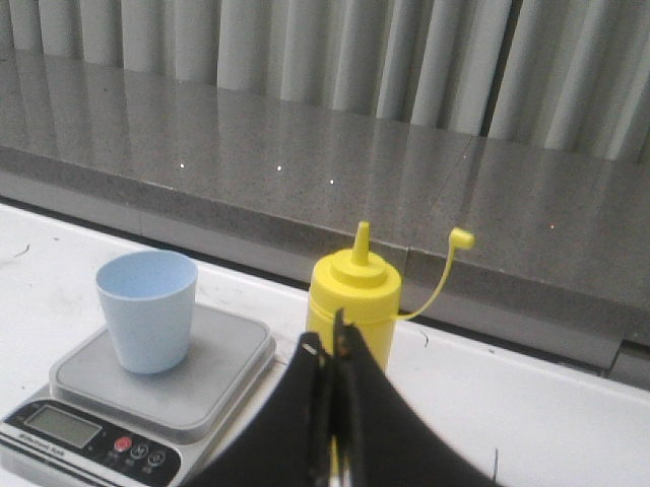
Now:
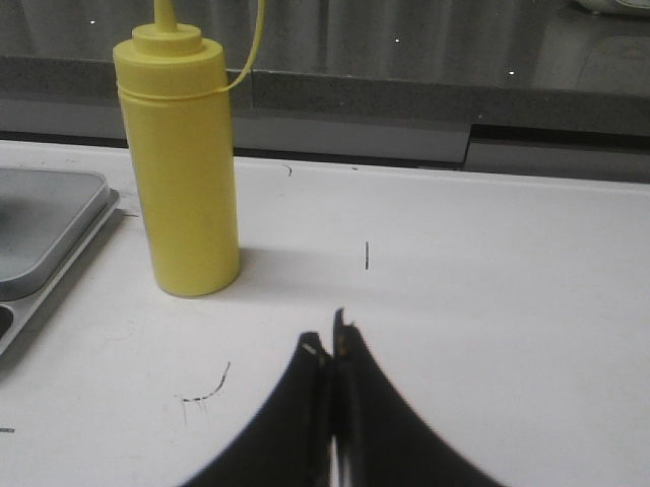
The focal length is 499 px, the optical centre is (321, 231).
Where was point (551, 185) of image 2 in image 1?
out of view
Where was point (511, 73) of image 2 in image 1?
out of view
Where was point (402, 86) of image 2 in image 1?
[554, 289]
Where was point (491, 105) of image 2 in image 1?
[648, 325]
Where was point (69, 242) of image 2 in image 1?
[234, 393]
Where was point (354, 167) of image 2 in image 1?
[491, 350]
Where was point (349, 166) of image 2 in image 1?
[486, 347]
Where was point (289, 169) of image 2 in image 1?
[426, 339]
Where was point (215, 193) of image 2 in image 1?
hidden
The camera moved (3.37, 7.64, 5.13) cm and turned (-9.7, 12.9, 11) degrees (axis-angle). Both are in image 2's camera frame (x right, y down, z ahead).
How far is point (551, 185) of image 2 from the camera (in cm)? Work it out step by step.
Match in image 1: out of view, so can't triangulate
Estimated depth ≈ 51.1 cm
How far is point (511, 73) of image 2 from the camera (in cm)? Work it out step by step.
Match in image 1: out of view, so can't triangulate
Estimated depth ≈ 51.6 cm
